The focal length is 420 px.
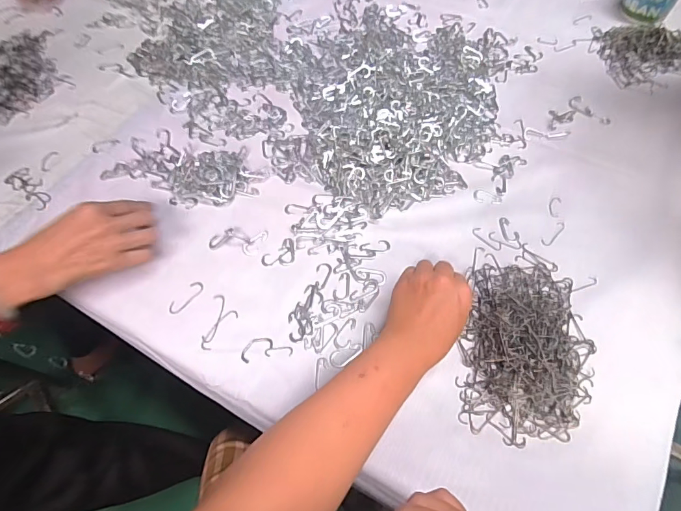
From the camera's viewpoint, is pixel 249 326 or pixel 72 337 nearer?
pixel 249 326

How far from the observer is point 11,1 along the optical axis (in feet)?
2.69

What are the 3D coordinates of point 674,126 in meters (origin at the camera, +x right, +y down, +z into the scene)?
(0.480, -0.185, 0.578)

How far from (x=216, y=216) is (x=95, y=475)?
1.827ft

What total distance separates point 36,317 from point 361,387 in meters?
0.87

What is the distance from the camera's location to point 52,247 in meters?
0.44

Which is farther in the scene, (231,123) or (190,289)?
(231,123)

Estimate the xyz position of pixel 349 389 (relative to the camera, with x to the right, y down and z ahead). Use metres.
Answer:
(0.008, 0.106, 0.337)

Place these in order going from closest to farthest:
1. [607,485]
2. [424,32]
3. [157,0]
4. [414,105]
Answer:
[607,485] < [414,105] < [424,32] < [157,0]

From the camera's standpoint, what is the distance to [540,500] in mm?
370

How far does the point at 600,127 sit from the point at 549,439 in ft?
1.48

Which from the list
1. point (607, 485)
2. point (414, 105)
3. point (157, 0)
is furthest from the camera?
point (157, 0)

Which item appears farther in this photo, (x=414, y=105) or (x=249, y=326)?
(x=414, y=105)

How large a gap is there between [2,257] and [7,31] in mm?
578

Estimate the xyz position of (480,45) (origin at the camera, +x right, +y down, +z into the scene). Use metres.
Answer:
(0.238, -0.354, 0.703)

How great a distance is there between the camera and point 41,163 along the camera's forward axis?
60.9 cm

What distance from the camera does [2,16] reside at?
0.80 m

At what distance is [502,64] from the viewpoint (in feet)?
2.22

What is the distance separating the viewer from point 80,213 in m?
0.45

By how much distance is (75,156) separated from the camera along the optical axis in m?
0.61

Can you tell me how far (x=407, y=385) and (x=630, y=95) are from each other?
59.4 cm

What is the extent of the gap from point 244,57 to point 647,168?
0.63m

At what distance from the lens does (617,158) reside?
0.56 m
